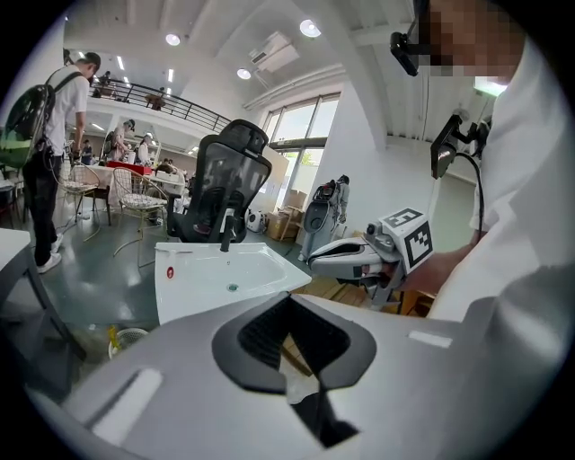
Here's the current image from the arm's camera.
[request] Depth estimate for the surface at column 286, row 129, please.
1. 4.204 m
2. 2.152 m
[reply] 1. 4.204 m
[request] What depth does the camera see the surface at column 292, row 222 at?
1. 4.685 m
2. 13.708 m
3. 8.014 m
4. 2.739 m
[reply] 4. 2.739 m
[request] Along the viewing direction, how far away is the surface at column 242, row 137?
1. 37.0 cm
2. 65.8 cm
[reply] 2. 65.8 cm
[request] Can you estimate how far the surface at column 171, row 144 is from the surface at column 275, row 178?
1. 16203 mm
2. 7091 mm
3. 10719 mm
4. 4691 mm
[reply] 4. 4691 mm
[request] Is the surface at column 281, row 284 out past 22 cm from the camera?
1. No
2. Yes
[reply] 2. Yes
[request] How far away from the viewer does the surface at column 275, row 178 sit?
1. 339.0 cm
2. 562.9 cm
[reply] 1. 339.0 cm
